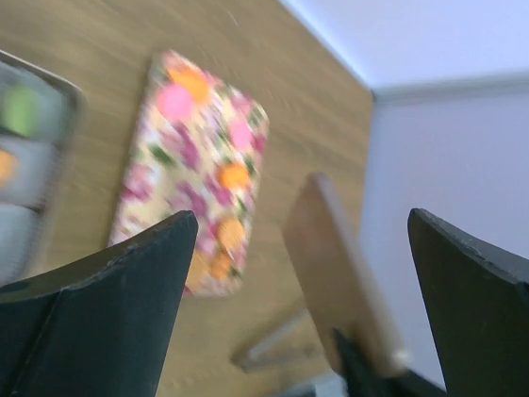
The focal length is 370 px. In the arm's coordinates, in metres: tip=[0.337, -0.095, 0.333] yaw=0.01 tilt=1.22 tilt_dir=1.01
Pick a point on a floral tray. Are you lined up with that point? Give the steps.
Floral tray: pixel (202, 131)
Spot straight below the gripper: (19, 201)
Offset right in the image: about 0.219 m
Offset up in the image: about 0.088 m
Image right, in the arm's axes = (cos(yaw), sin(yaw)) = (cos(0.01), sin(0.01)) = (1.000, 0.010)
Image up, in the arm's axes = (-sin(yaw), cos(yaw)) = (-0.010, 1.000)
Move = offset right * image right + offset up * image up = 0.219 * (1.000, 0.010) + 0.088 * (-0.010, 1.000) = (0.218, 0.090) m
New position = tip + move = (0.337, -0.095) + (0.218, 0.090) = (0.555, -0.005) m
Length of the move = sqrt(0.218^2 + 0.090^2) = 0.236 m
Lined up (within 0.02 m)? 0.236 >= 0.02, so no
